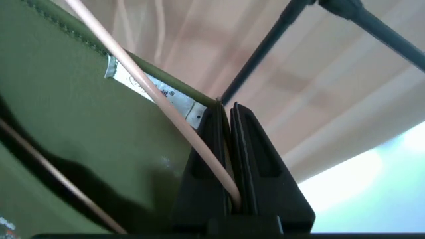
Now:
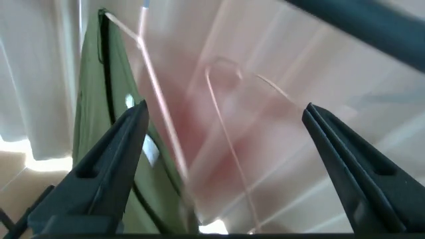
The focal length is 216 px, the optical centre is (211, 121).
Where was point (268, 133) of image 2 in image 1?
[181, 52]
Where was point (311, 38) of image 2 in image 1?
out of view
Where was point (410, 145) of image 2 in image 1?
[289, 57]
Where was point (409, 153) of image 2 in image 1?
[290, 66]
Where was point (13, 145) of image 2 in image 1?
out of view
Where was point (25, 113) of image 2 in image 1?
out of view
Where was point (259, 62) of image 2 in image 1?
out of view
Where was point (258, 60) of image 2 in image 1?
out of view
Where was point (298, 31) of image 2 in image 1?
out of view
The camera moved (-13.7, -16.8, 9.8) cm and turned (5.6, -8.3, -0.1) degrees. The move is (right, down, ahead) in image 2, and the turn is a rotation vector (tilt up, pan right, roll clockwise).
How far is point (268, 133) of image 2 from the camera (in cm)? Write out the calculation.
In image 1: (181, 52)
Lens distortion: small
Corrected for the turn = (181, 52) rotated by (-5.6, 8.3, 0.1) degrees = (213, 75)
Shift in y = 75 − 133 = -58 px
Pixels from centre = 75 − 121 = -46 px
Depth = (focal length × move down − pixels from centre × move ahead) / shift = (216 × (-16.8) − (-46) × 9.8) / (-58) = (-3628.8 − (-450.8)) / (-58) = -3178 / (-58) = 54.8 cm
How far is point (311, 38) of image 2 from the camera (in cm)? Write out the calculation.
In image 1: out of view, so can't triangulate
Depth by eye ≈ 36.6 cm
